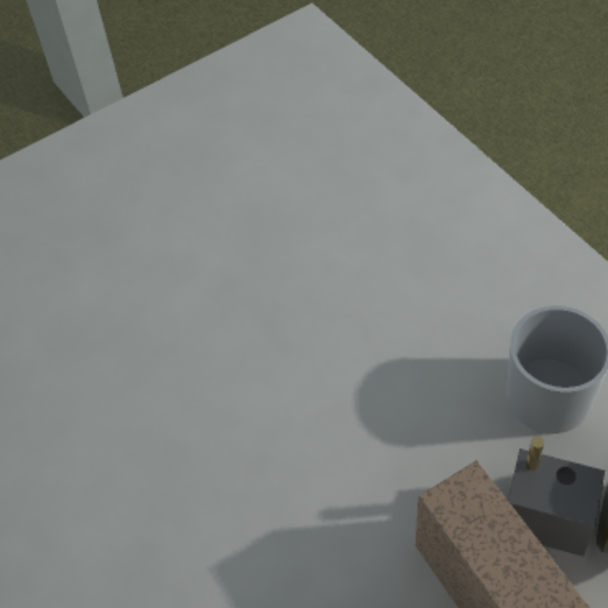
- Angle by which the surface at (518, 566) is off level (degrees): 0
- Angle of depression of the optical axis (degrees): 55
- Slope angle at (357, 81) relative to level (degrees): 0
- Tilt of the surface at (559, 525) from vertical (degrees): 1
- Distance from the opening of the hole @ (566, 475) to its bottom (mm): 10
